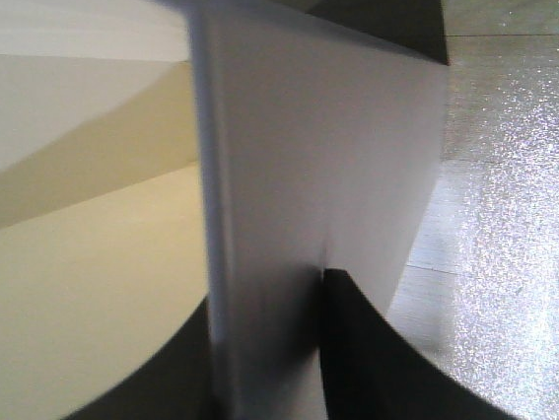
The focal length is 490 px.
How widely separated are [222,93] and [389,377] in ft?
0.162

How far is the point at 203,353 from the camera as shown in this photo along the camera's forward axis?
0.085 m

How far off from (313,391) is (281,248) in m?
0.050

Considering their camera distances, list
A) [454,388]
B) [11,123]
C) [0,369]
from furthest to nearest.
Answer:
[11,123] > [0,369] > [454,388]

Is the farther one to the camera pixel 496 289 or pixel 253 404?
pixel 496 289

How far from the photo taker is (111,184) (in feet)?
1.515

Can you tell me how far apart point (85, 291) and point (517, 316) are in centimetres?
46.0

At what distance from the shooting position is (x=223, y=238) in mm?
75

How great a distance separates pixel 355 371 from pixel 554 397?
22.94 inches

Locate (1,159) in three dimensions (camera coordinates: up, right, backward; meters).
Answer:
(0.037, -0.203, -0.359)

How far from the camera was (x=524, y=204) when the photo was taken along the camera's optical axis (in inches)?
20.46

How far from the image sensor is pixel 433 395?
0.069 meters

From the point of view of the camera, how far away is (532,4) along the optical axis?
0.469 metres

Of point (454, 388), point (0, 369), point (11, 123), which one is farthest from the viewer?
point (11, 123)

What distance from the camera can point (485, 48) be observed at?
49.8 cm

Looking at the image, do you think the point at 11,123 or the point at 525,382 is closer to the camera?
the point at 11,123

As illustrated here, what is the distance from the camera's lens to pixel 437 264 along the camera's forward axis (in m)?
0.573

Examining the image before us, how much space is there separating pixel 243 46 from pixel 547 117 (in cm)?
50.8

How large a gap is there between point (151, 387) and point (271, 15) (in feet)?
0.207

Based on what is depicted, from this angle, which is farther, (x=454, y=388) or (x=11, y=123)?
(x=11, y=123)

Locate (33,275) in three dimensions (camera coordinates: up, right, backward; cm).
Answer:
(-4.3, -16.2, -32.7)

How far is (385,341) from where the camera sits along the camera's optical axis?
8.5cm

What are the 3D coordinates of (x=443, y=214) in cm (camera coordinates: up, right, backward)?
(-0.5, 18.6, -55.5)
